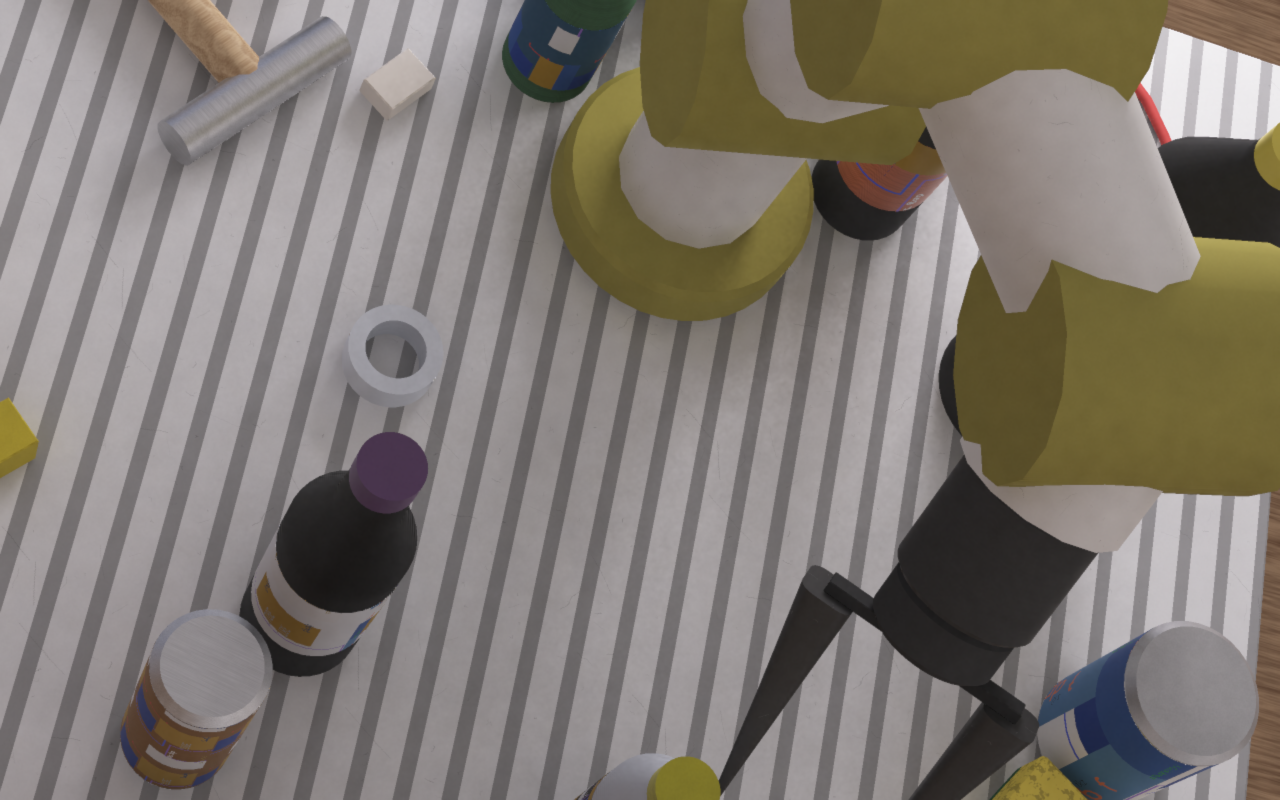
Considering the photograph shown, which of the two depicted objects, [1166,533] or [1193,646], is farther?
[1166,533]

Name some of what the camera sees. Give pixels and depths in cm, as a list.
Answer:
- can [1150,713]: 122.2 cm
- bottle [337,557]: 107.5 cm

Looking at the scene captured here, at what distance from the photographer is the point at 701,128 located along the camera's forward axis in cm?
116.8

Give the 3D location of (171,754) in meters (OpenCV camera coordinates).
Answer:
(-0.210, 0.159, 1.116)

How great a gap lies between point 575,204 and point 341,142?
13.0 cm

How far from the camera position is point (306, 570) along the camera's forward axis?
1.089m

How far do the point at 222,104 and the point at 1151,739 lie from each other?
570 mm

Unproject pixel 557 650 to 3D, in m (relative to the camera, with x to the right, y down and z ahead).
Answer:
(-0.042, 0.127, 1.262)

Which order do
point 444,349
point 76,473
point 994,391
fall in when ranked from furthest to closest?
point 444,349, point 76,473, point 994,391

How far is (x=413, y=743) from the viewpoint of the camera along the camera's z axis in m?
1.223

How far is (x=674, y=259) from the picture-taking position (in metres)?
1.320

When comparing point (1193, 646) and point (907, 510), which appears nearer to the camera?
point (1193, 646)

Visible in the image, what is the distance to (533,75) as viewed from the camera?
4.432 ft

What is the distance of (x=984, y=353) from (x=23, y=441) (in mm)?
465

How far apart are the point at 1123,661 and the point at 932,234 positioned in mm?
295

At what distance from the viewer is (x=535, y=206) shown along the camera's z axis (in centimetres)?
134.7

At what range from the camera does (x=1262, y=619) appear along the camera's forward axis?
2272mm

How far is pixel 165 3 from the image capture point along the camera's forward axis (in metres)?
1.303
